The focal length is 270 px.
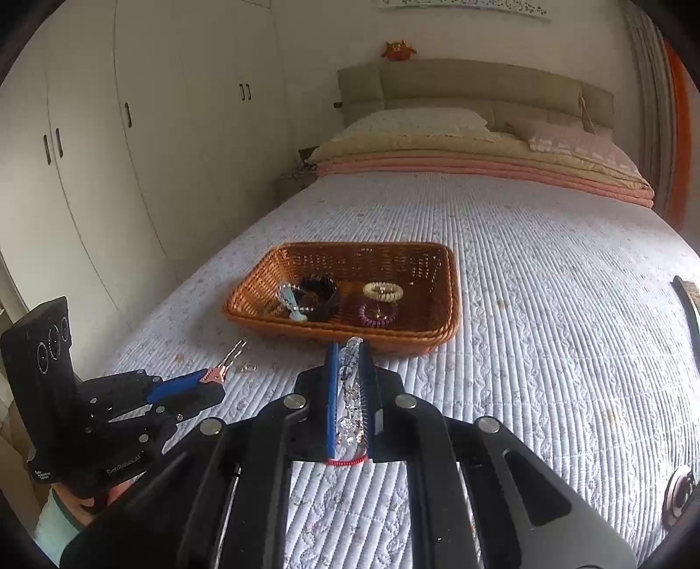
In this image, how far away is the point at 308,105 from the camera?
5.497ft

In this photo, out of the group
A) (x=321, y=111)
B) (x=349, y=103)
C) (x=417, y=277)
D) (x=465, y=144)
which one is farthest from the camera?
(x=321, y=111)

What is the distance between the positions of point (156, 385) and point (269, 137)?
6.180 ft

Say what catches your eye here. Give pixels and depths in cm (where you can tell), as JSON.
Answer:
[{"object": "cream coil tie", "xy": [383, 291]}, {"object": "basket", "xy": [451, 302], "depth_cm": 27.1}, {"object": "black scrunchie", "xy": [322, 296], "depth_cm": 35.8}]

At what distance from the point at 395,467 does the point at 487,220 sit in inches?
22.38

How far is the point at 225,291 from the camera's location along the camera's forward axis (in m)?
0.47

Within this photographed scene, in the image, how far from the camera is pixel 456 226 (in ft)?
1.85

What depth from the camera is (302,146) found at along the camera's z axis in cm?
189.5

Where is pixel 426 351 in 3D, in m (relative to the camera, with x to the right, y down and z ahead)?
(0.087, 0.075, 0.289)

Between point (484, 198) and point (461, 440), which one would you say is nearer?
point (461, 440)

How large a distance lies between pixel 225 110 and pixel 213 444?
5.592 feet

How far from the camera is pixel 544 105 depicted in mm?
1003

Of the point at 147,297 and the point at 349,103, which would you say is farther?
the point at 349,103

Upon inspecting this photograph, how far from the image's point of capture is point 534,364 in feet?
0.83

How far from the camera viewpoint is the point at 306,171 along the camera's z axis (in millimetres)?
1681

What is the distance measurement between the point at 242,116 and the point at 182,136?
0.49 metres

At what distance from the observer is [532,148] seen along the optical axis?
80.3cm

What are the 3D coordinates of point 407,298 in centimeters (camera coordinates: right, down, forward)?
(8.3, 1.9, 37.3)
